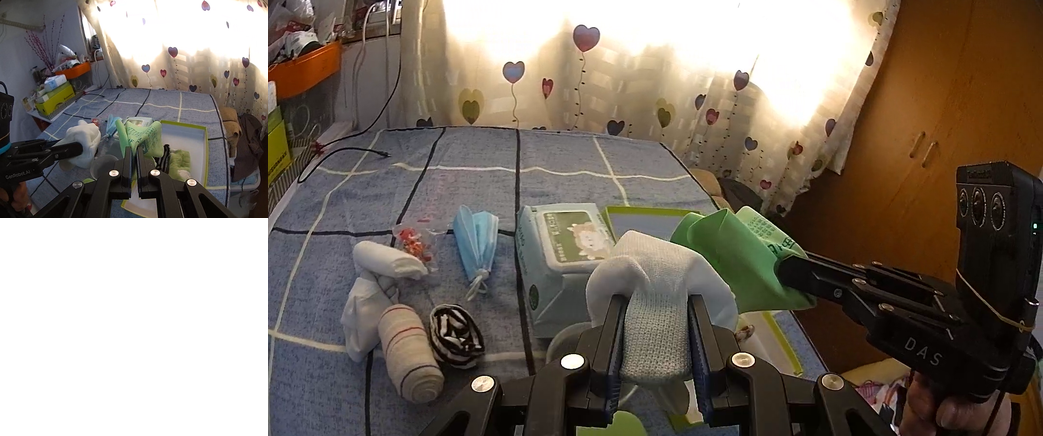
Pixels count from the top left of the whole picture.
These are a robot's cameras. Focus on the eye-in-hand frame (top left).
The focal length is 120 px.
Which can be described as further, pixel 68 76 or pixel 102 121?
pixel 68 76

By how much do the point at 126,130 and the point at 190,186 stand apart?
0.335ft

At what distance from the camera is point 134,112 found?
0.48 meters

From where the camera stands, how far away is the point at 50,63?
84.6cm

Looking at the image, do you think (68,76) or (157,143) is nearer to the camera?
(157,143)

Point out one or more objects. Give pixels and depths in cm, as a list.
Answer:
- black-and-white striped roll (166,157): 25.0 cm
- green printed cloth (142,136): 13.0 cm

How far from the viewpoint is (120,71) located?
70.8 cm

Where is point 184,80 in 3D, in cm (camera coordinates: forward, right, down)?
(62.8, 29.1, -17.0)

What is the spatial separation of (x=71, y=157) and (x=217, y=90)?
2.358ft

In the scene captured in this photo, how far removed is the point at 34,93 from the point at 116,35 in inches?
37.66

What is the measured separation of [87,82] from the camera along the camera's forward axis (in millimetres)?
896

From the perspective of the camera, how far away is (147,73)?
63.3 cm

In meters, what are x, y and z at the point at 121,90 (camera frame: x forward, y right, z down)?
(0.700, -0.074, -0.111)

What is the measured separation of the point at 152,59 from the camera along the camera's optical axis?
0.62m

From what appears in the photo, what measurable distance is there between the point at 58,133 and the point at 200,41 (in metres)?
0.84

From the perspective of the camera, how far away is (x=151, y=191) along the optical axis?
2.40 inches

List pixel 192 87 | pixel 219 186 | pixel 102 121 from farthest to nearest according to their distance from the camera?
pixel 192 87
pixel 102 121
pixel 219 186

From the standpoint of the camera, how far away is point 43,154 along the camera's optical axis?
0.312 feet
